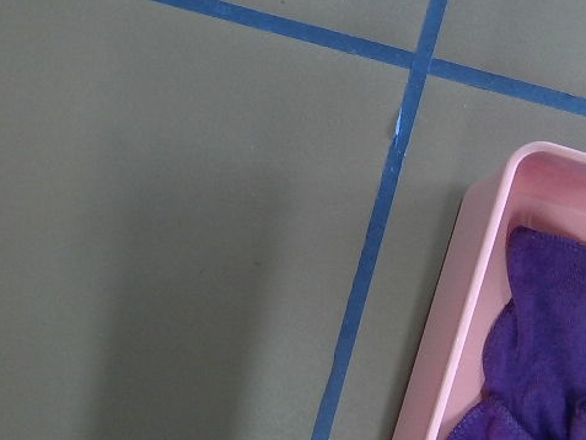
Distance of the point at 436,178 from the lens? Answer in m.
=> About 0.333 m.
I'd like the distance from the camera to the point at 33,343. Answer in m.
=> About 0.348 m.
Camera-wise, the point at 441,375 or the point at 134,48, which is closer?
=> The point at 441,375.
i need the depth for the point at 111,92
Answer in m.
=> About 0.344 m.
Tell me the distance from the camera to the point at 122,212. Answer in m.
=> About 0.344 m.
Tell me how far into the scene the point at 215,154 sits, measured from the camera. Answer in m.
=> About 0.341 m.
